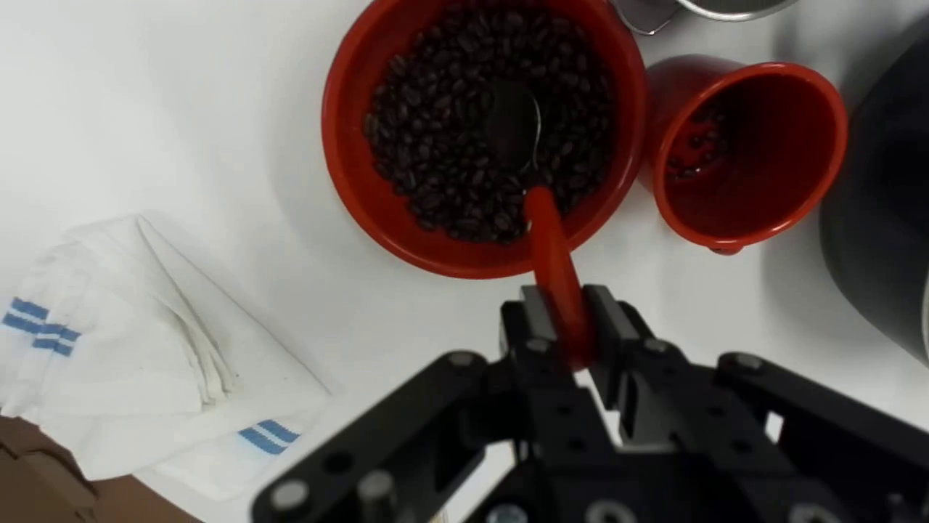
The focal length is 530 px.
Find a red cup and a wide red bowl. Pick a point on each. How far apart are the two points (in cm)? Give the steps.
Red cup: at (790, 138), depth ≈ 26.8 cm
Wide red bowl: at (465, 262), depth ≈ 29.6 cm
Gap in the image plane ≈ 17.5 cm
Depth gap = 29.6 - 26.8 = 2.8 cm
Distance = √(gap in the image plane² + depth gap²) = √(17.5² + 2.8²) = 17.7 cm
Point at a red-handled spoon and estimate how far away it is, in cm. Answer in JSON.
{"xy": [549, 232], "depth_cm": 18.2}
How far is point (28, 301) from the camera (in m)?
0.335
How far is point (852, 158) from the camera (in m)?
0.306
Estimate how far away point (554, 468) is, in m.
0.084
